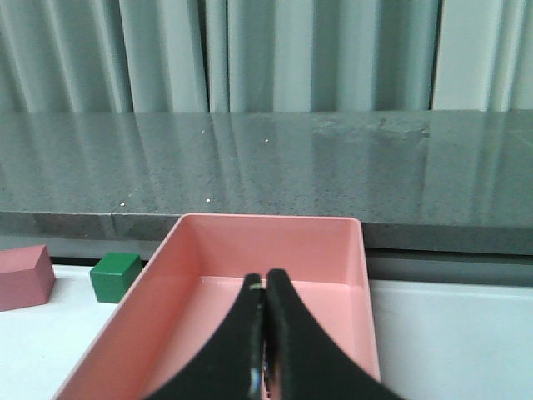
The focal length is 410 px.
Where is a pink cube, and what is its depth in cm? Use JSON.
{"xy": [27, 272], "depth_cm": 54.1}
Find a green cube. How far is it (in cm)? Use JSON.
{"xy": [117, 270], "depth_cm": 54.6}
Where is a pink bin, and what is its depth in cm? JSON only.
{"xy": [181, 295], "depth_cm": 53.4}
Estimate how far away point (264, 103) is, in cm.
118.5
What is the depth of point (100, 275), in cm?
54.3
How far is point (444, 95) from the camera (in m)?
1.080
